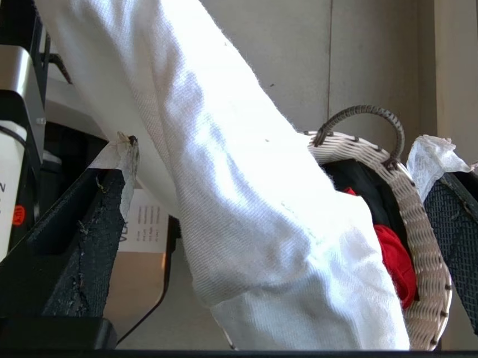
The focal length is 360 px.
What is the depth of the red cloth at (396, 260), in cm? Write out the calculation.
Physical size ≈ 12.2 cm
Opposite edges: (381, 225), (413, 299)
Apparent size = √((413 - 381)² + (299 - 225)²) = 81 px
Depth = focal length × physical size / apparent size = 360 × 12.2 / 81 = 54.2 cm
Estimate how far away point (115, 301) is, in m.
0.563
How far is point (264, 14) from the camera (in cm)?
97.7
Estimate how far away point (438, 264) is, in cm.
54.5
